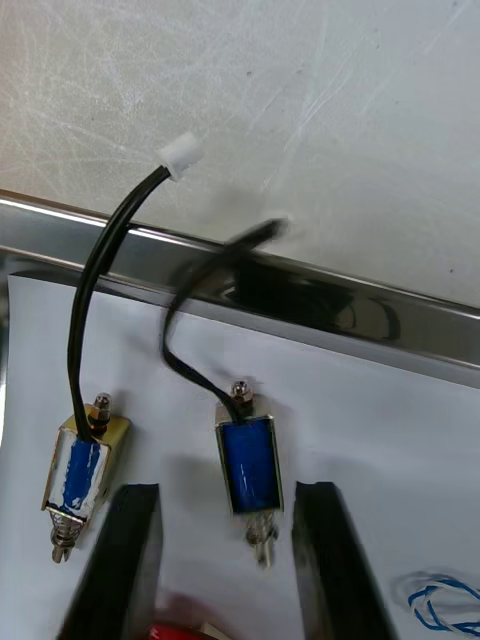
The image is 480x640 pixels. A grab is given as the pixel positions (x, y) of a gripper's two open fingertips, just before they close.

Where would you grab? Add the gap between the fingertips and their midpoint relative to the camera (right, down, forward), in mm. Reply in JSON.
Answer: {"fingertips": [[191, 481], [320, 463]], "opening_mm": 39, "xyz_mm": [7, 48, 117]}

